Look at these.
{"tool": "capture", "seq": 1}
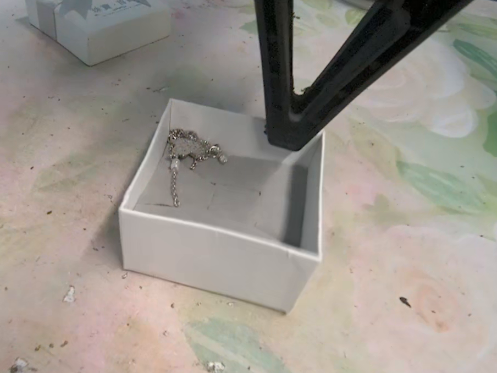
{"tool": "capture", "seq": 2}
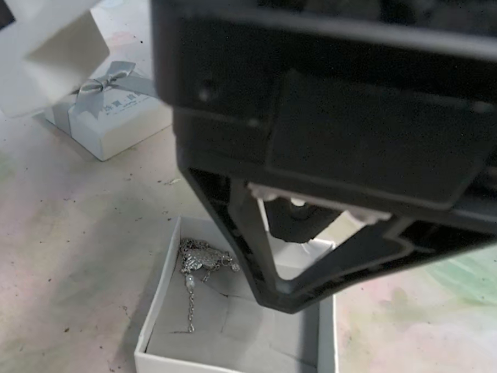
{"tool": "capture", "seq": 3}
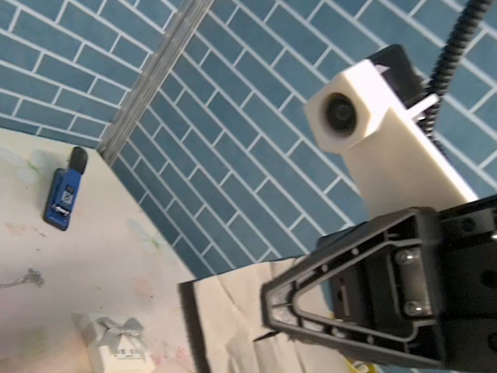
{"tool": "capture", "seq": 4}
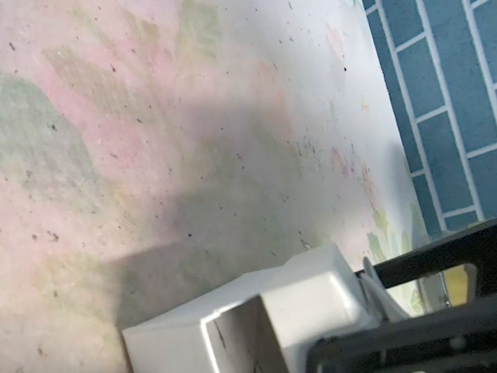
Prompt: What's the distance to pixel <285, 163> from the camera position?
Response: 228 millimeters

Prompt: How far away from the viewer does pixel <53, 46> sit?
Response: 116 millimeters

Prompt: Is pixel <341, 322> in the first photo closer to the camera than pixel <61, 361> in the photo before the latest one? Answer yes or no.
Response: yes

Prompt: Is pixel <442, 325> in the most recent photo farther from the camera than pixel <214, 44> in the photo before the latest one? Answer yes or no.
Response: no

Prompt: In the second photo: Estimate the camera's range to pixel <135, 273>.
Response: 179 millimeters

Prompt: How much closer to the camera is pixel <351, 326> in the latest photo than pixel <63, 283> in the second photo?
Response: 65 millimeters

